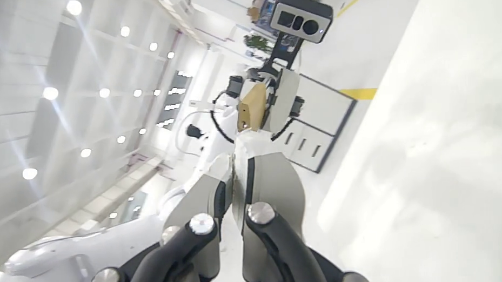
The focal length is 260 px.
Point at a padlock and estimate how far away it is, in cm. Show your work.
Position in the image: (252, 108)
Endpoints: (238, 107), (266, 107)
Size in the image = 266 - 238 = 28 px
True size ~ 2.5 cm
Distance from the camera = focal length * true size / size in the image = 260 * 2.5 / 28 = 23.2 cm
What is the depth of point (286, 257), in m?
0.074
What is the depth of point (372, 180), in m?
0.485
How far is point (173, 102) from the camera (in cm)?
684.1
